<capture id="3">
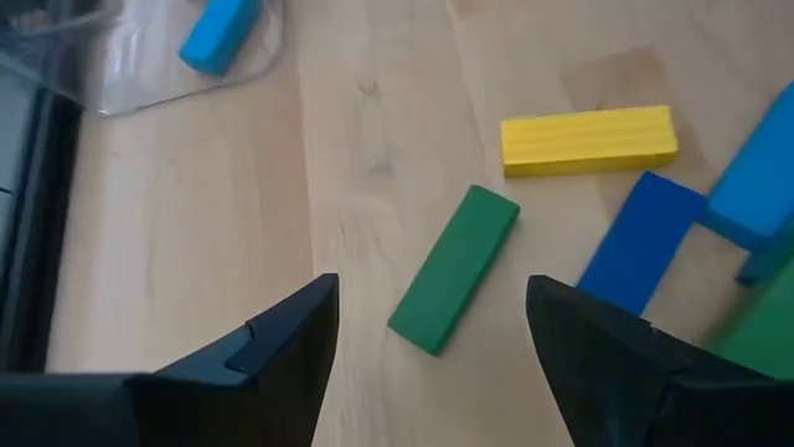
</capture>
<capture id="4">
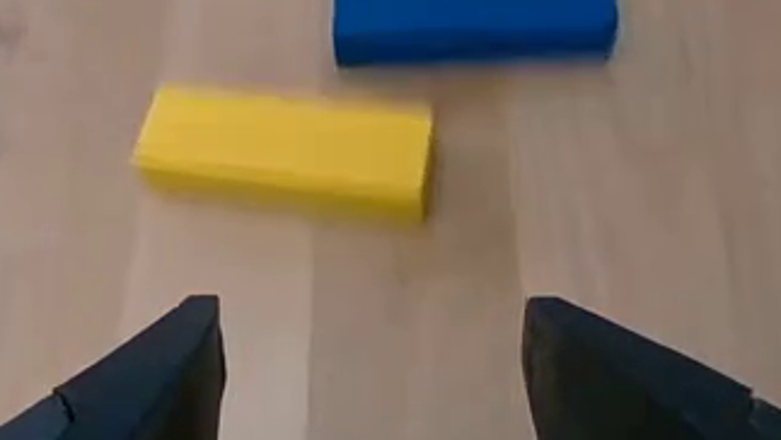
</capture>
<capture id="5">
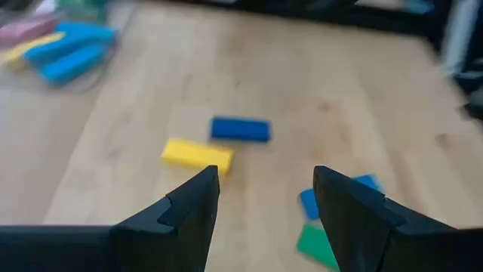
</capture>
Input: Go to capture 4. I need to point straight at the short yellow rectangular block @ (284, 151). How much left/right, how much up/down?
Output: 1.4 cm left and 0.4 cm up.
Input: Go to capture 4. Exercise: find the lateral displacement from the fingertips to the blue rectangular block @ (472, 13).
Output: Should be 3.3 cm right.
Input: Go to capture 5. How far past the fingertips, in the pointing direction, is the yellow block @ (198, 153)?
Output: 14.7 cm or so.
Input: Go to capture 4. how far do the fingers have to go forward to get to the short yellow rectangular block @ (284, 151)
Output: The short yellow rectangular block @ (284, 151): 8.5 cm.
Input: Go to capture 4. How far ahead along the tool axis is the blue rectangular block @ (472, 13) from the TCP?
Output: About 10.7 cm along the axis.
